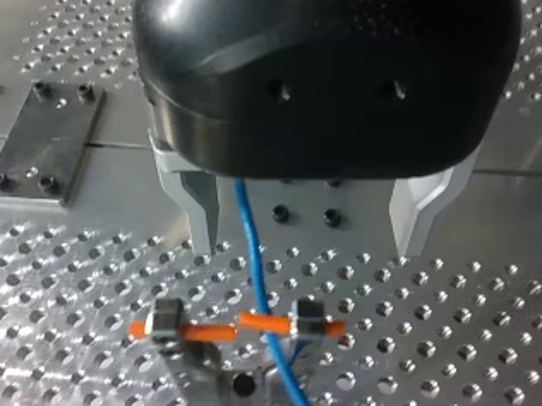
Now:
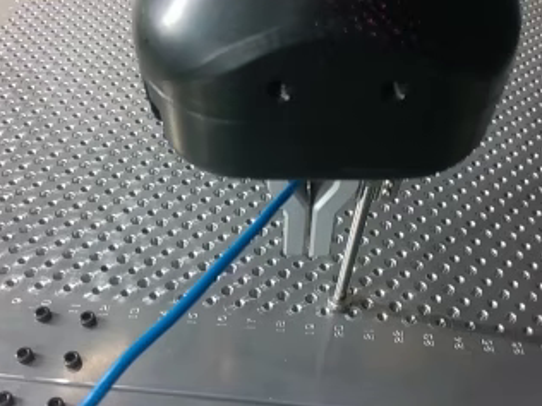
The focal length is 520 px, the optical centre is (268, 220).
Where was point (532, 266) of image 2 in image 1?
out of view
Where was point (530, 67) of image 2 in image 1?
out of view
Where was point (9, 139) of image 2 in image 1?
out of view
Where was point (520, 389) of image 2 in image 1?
out of view
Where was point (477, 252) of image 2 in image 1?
out of view
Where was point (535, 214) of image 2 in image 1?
out of view
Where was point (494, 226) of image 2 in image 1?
out of view
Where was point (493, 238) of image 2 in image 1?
out of view
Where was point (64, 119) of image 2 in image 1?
out of view
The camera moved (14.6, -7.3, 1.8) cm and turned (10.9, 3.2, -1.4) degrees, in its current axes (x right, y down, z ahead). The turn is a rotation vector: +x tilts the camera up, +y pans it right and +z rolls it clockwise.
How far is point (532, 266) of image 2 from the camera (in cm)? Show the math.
Match in image 1: out of view, so can't triangulate
Estimated depth ~ 40.4 cm
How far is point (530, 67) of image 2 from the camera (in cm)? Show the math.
Match in image 1: out of view, so can't triangulate
Estimated depth ~ 61.5 cm
